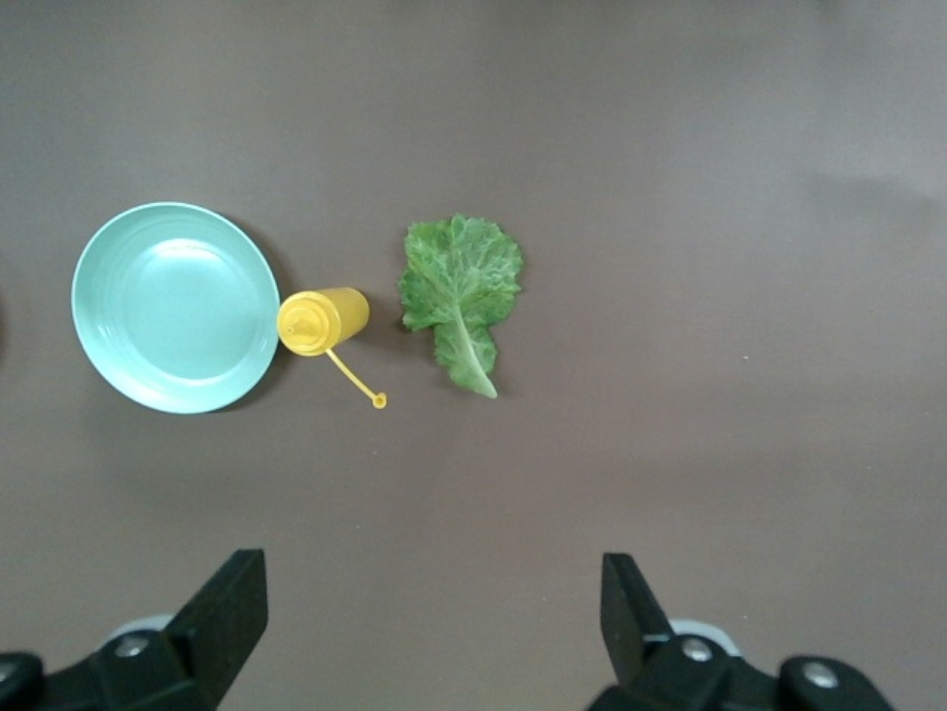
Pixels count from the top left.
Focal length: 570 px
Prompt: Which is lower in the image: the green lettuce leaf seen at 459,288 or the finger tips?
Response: In the image, the finger tips appear lower than the green lettuce leaf seen at 459,288.

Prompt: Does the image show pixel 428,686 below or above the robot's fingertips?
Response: In the image, pixel 428,686 is below the robot's fingertips.

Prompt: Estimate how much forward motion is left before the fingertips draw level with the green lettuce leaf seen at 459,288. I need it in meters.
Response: Around 0.379 m to go.

